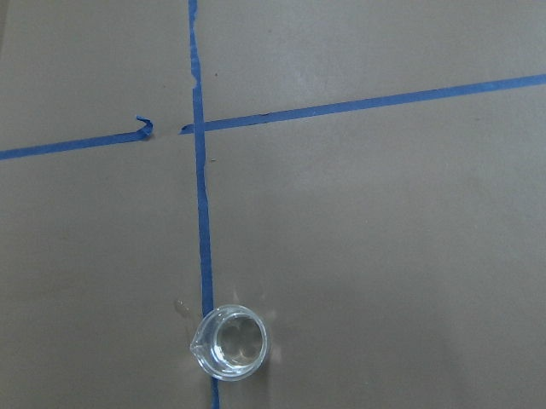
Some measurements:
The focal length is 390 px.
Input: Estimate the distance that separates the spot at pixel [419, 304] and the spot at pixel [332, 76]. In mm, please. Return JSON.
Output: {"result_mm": 230}
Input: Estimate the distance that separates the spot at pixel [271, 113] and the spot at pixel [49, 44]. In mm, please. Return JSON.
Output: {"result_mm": 264}
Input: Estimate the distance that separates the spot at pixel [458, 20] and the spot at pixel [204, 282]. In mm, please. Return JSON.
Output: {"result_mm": 362}
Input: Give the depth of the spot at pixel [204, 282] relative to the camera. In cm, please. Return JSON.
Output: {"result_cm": 34.5}
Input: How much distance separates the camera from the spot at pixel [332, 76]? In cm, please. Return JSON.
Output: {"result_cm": 39.4}
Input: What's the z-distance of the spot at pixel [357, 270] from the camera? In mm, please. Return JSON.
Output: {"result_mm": 338}
